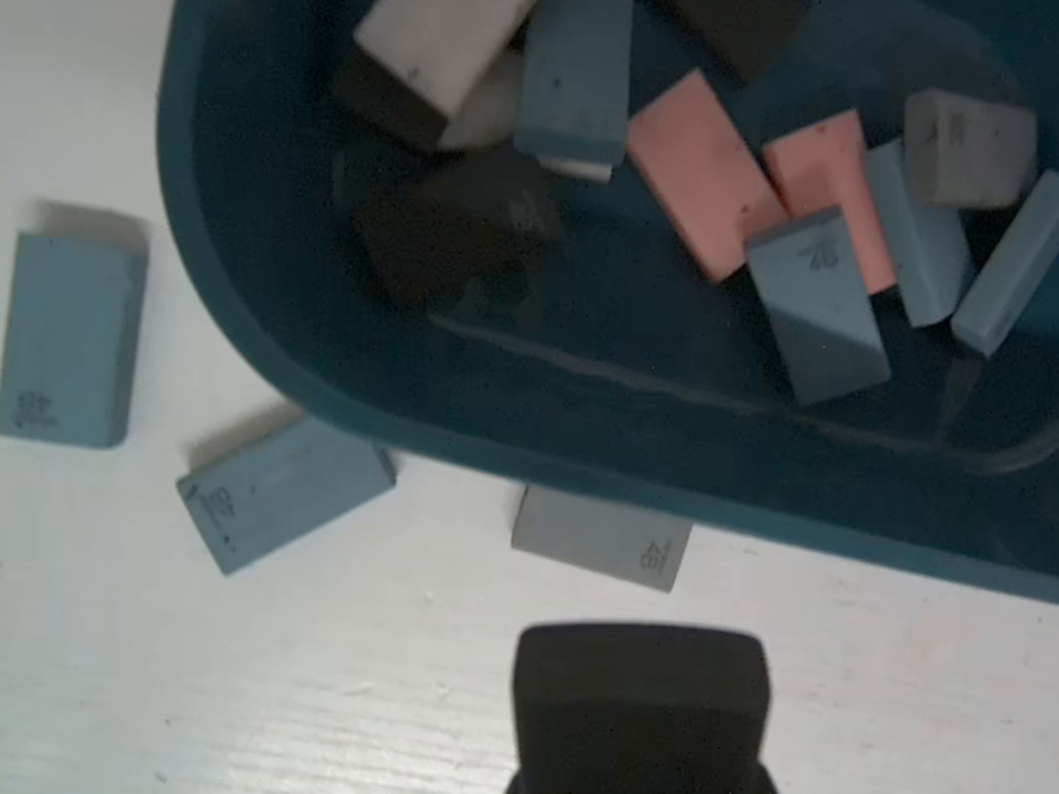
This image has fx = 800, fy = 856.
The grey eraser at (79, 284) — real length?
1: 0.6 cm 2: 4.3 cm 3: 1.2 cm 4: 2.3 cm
2: 4.3 cm
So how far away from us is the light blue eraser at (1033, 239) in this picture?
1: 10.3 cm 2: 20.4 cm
2: 20.4 cm
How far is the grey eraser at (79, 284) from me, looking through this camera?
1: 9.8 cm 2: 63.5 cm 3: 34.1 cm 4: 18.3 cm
4: 18.3 cm
